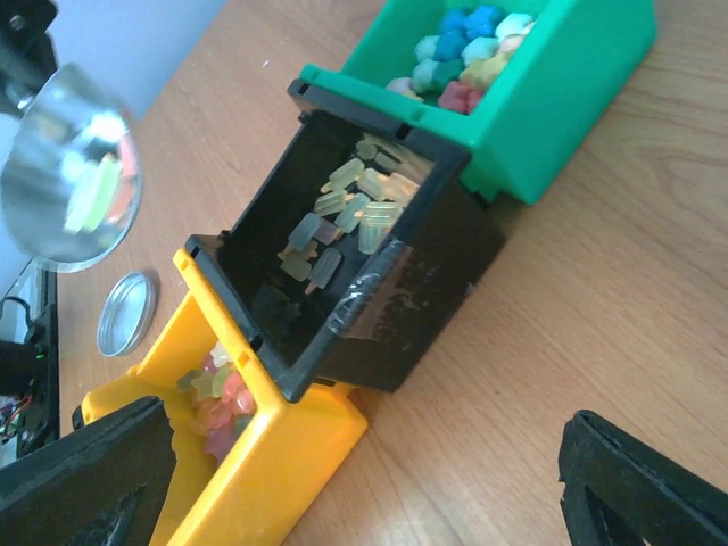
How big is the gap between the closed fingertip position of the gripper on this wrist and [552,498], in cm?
12.5

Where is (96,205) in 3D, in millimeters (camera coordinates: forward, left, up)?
(139, 84, 21)

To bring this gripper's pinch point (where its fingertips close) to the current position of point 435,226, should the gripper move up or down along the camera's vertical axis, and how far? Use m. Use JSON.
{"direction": "up", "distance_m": 0.052}

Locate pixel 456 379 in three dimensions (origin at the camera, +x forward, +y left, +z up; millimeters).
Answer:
(220, -45, -53)

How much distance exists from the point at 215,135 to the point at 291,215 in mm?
219

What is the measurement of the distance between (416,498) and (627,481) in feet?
0.528

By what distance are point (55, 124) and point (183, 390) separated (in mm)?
208

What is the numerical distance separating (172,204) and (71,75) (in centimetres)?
31.2

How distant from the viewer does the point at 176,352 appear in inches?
12.64

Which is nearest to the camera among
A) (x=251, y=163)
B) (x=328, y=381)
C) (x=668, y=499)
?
(x=668, y=499)

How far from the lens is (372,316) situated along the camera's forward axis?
183mm

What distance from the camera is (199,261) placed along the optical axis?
25.1cm

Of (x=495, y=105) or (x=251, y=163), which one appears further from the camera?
(x=251, y=163)

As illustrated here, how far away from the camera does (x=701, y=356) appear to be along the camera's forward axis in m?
0.165

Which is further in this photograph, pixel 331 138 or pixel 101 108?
pixel 331 138

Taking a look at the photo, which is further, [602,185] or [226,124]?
[226,124]

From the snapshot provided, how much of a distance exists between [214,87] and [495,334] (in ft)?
1.541

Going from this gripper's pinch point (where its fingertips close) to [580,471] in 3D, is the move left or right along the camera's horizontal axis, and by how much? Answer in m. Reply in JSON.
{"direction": "right", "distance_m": 0.040}

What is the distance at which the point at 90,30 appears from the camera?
1.975 ft

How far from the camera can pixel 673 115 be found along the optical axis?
20.1cm

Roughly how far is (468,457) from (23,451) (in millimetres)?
512

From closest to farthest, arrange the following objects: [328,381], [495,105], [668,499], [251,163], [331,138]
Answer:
[668,499] < [495,105] < [328,381] < [331,138] < [251,163]

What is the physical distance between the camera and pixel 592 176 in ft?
0.702

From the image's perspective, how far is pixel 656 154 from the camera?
19.9 cm

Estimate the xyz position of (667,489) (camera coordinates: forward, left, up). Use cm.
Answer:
(6.1, -4.2, -3.0)

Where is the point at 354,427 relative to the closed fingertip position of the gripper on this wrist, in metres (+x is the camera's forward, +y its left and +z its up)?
(0.134, 0.006, -0.046)

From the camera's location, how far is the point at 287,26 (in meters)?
0.468
